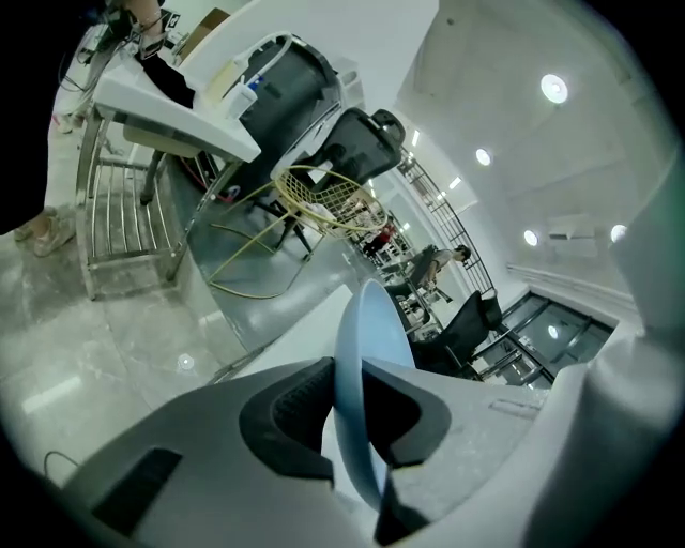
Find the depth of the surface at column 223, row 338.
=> 0.493 m
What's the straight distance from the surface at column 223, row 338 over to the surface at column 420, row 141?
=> 7.103 m
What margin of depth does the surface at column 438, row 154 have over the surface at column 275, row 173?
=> 3.204 m
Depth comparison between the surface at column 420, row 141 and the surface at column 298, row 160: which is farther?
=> The surface at column 420, row 141
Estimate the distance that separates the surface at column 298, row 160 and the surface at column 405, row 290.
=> 1.275 m
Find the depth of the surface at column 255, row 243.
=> 0.964 m
